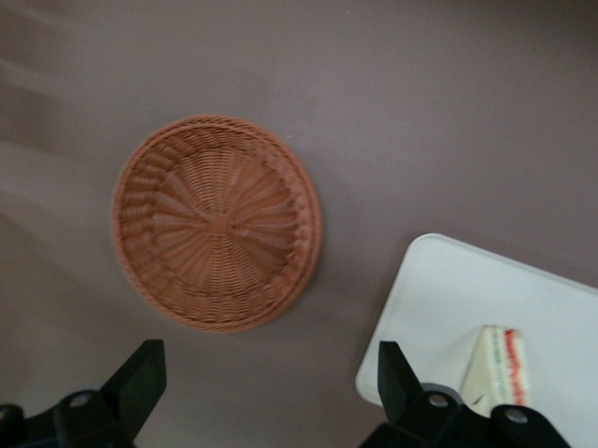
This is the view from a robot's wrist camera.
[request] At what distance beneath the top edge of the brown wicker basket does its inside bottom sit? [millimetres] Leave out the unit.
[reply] 46
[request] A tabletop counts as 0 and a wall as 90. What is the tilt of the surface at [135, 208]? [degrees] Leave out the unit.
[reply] 56
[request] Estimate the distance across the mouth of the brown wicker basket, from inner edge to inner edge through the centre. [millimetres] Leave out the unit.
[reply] 274
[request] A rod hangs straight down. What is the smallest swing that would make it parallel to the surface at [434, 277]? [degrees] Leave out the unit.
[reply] 89
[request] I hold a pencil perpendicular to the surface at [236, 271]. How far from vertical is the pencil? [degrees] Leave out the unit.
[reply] 1
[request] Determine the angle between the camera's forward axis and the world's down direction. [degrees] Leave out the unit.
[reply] 9
